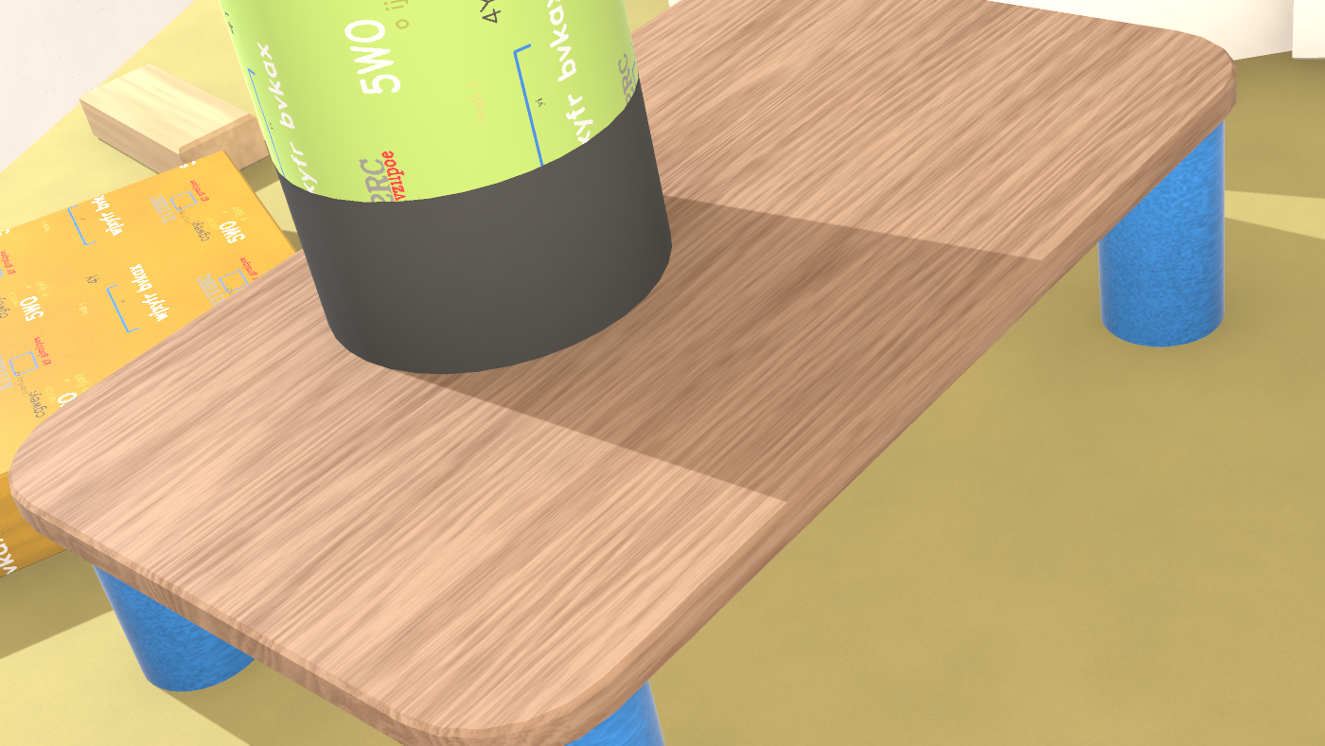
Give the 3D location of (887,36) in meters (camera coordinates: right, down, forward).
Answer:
(0.056, -0.084, 0.451)

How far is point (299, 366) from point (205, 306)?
11.1cm

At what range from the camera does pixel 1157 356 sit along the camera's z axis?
1.408 ft

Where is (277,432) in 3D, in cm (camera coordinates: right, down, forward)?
(-7.5, 1.2, 35.6)

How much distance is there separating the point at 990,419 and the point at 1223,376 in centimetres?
5.4

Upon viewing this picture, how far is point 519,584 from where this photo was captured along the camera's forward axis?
0.305 m

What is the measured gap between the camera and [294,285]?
1.318ft

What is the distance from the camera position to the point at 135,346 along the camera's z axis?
1.520 feet

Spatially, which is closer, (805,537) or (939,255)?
(939,255)

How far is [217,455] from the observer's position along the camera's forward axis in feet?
1.157

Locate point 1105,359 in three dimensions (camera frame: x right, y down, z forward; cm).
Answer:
(10.6, -0.3, 43.2)

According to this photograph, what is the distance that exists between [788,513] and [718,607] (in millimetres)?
21

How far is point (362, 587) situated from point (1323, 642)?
0.182 m

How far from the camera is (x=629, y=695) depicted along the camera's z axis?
11.36 inches

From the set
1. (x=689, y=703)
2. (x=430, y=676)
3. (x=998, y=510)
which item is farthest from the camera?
(x=998, y=510)

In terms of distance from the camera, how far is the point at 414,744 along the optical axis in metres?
0.287

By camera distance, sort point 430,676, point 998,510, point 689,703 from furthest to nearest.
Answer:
point 998,510 > point 689,703 > point 430,676

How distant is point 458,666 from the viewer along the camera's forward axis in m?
0.292

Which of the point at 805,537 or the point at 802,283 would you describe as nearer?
the point at 802,283

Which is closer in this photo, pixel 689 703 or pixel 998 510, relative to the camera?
pixel 689 703

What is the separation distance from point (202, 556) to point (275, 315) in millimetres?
79

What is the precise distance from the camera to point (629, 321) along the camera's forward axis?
366 mm

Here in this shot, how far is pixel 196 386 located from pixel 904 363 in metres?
0.146
